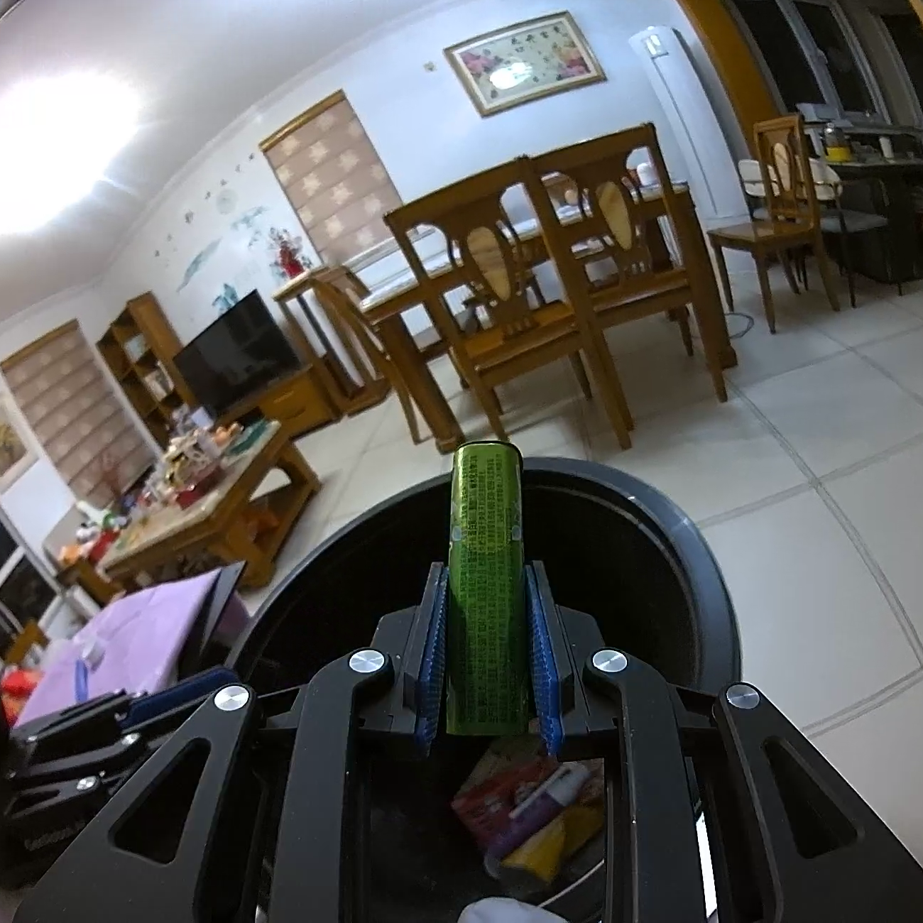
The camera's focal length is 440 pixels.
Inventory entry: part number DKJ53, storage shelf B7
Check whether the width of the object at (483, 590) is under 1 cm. no
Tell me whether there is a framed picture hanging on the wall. Yes, there is.
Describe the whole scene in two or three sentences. A black two-jawed gripper holds a green cylindrical object over a dark round bin with some colourful items inside. Behind it is a bright room with a pale tiled floor, wooden furniture and patterned window blinds. A cluttered low table stands on the left, and more seating is visible on the right.
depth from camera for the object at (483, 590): approximately 11.4 cm
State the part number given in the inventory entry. DKJ53
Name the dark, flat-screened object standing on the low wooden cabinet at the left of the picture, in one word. Television
